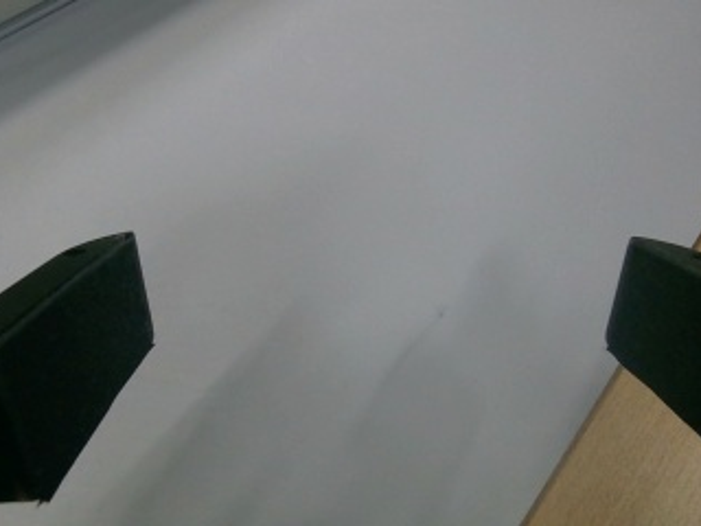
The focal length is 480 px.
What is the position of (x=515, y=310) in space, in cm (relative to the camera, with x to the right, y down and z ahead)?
(4.7, 1.3, 13.4)

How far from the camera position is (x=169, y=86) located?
178 millimetres

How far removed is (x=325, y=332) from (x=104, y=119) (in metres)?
0.12

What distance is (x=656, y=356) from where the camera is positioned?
77 mm

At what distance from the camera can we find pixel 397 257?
0.14m

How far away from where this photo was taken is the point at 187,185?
0.15 m

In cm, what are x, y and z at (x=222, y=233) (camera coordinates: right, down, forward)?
(-3.9, -0.9, 14.6)

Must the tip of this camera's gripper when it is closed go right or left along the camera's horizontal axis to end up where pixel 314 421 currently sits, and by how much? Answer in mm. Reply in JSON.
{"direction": "left", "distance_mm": 18}

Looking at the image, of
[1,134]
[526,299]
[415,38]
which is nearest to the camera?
[526,299]

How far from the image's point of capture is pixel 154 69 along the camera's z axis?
18.3cm

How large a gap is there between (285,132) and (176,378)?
0.09 meters

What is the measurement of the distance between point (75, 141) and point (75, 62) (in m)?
0.04

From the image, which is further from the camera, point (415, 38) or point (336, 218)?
point (415, 38)

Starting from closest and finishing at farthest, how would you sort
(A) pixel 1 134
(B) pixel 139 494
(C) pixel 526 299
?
(B) pixel 139 494, (C) pixel 526 299, (A) pixel 1 134

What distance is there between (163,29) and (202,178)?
8.4 cm

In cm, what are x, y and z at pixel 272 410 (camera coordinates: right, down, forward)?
(-2.0, 3.7, 12.0)

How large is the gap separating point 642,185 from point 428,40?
98 millimetres

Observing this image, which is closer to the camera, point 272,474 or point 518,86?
point 272,474

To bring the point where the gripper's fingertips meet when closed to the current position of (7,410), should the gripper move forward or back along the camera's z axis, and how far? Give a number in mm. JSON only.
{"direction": "back", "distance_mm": 54}

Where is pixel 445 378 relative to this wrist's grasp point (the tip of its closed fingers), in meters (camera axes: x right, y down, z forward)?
(0.016, 0.028, 0.013)

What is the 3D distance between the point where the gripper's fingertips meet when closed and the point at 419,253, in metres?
0.03

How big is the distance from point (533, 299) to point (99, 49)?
188mm

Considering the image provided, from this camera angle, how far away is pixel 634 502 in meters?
0.11

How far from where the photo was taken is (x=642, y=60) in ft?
0.61

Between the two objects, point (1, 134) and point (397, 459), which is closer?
point (397, 459)

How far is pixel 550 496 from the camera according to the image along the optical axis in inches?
4.37

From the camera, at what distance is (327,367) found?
0.12 m
